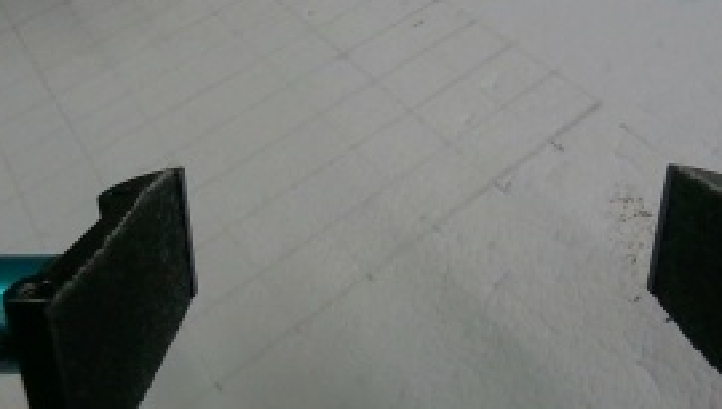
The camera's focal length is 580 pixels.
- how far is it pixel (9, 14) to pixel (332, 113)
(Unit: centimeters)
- 16.7 cm.
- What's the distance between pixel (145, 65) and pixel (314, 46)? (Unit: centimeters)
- 6.6 cm.
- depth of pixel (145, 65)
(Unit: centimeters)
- 22.3 cm.
